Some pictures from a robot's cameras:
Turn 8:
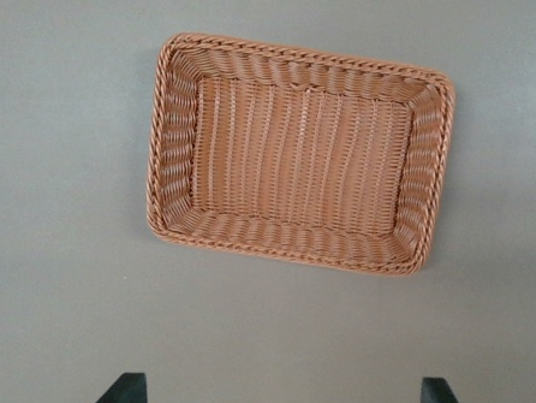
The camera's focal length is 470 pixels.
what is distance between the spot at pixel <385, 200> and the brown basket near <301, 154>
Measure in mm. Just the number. 124
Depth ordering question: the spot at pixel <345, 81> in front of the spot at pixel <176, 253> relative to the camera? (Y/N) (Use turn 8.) Y
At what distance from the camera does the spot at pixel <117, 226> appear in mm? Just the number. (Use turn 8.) 649
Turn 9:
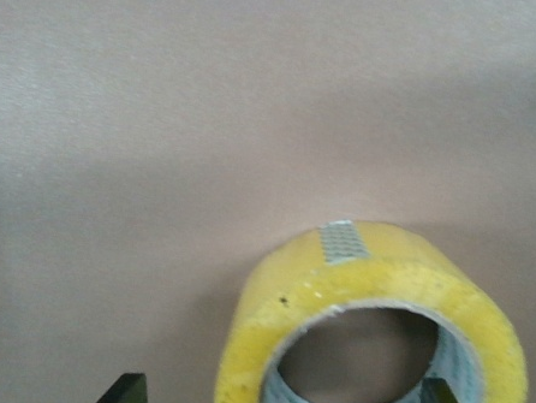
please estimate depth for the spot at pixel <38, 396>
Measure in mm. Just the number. 214
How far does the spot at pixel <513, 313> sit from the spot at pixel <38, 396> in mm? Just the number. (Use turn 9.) 216
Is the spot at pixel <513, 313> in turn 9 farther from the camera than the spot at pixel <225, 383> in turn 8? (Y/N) N
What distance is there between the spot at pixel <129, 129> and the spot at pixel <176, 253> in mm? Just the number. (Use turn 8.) 174
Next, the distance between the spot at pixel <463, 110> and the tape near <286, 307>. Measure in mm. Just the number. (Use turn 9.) 105
